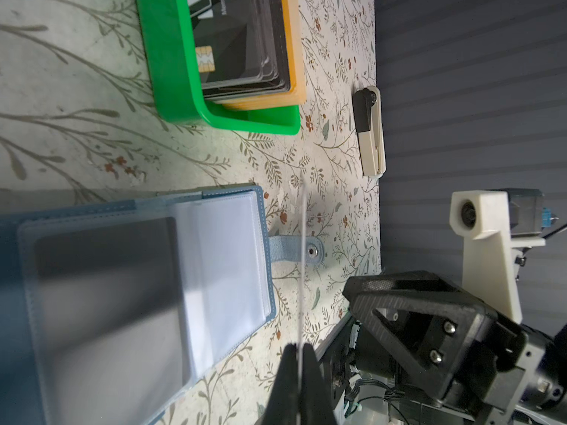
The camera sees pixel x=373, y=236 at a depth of 547 millimetres.
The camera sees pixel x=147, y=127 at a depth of 133 millimetres.
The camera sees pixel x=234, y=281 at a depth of 168 millimetres.
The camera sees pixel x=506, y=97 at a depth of 503 millimetres.
